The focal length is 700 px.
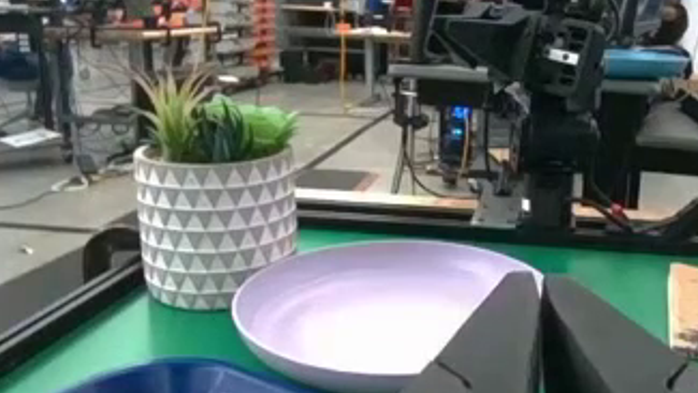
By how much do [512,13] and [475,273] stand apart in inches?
8.04

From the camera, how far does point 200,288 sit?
519 mm

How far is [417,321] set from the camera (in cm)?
48.1

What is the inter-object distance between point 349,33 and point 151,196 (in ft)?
14.909

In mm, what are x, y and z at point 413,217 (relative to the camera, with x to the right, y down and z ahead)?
(62, 20, 652)

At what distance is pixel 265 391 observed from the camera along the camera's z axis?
0.392 m

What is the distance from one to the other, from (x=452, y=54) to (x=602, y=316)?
0.477m

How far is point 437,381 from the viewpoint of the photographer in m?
0.070

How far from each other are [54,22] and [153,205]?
4.167 metres

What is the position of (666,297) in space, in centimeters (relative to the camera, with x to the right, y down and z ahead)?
(24.4, 7.8, 50.4)

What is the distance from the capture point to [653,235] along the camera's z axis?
0.588 metres

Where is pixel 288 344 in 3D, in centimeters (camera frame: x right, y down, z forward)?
(-3.6, 9.4, 45.8)

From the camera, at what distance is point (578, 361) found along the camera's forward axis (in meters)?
0.077

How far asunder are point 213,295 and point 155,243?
0.176ft

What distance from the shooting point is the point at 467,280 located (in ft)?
1.725

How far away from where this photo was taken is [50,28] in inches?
166.35

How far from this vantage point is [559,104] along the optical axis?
0.566 metres
